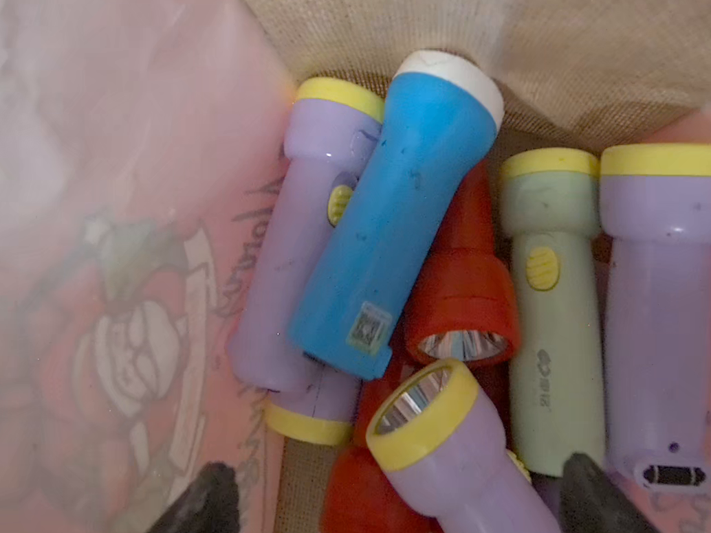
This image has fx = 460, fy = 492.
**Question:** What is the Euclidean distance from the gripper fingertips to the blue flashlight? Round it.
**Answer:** 12 cm.

